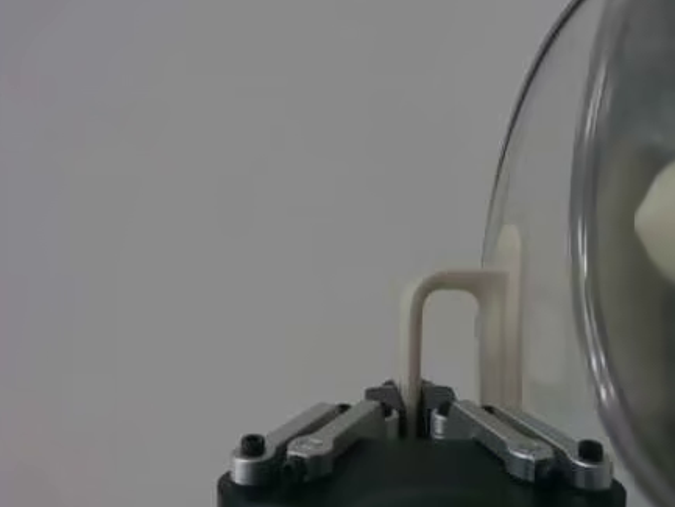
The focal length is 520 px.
distance from camera to pixel x=314, y=39? [millimetres] Reply in plain English.
The depth of pixel x=314, y=39 is 601 mm.

How far is pixel x=86, y=53 from pixel x=314, y=39? [millimetres] Reply in plain English.
Pixel x=314, y=39 lies at a distance from pixel x=86, y=53 of about 270 mm.

I want to know how far pixel x=240, y=239 is from pixel x=362, y=91. [millimetres] Reply in plain English.
Pixel x=362, y=91 lies at a distance from pixel x=240, y=239 of about 219 mm.

Depth to pixel x=424, y=124, please. [millimetres] Reply in plain English.
Relative to the camera, pixel x=424, y=124 sits at a depth of 579 mm.

What is the distance between pixel x=42, y=331 and pixel x=373, y=244, measured point to point? [millimetres] Reply in plain English.
Taking depth into account, pixel x=42, y=331 and pixel x=373, y=244 are 405 mm apart.

What's the distance from my viewpoint to pixel x=42, y=331? [millimetres] Reply in plain English.
Pixel x=42, y=331 has a depth from the camera of 636 mm.

Could you estimate how far pixel x=373, y=244 is from the camera? [millimetres] Reply in plain English.
Seen from the camera, pixel x=373, y=244 lies at a depth of 582 mm.

